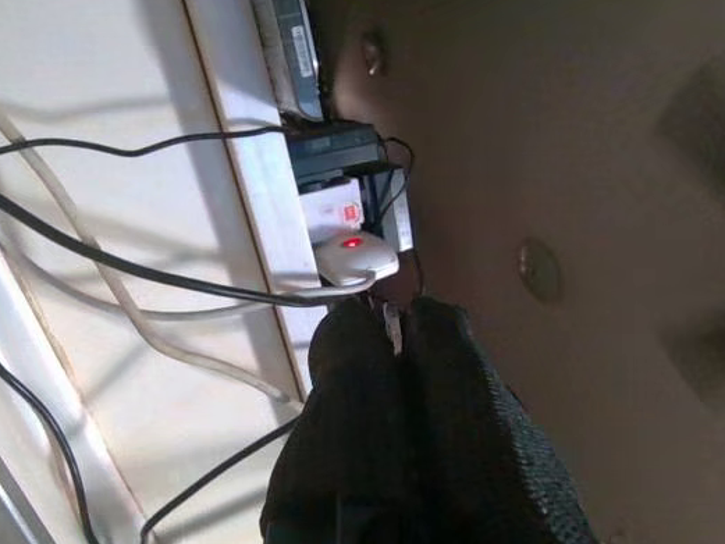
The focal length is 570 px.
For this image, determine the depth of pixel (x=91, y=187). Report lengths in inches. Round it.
15 in
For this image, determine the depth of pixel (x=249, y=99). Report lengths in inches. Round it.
15 in
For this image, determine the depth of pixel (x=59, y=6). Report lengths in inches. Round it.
14 in
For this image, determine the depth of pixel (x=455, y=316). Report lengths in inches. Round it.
3 in
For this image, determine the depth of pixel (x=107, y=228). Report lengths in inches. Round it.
16 in
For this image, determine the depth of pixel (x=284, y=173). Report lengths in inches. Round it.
16 in
